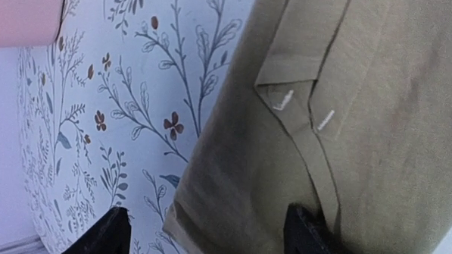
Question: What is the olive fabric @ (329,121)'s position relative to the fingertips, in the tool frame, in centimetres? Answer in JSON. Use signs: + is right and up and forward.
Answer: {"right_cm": 3.9, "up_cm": 4.5, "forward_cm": 0.3}

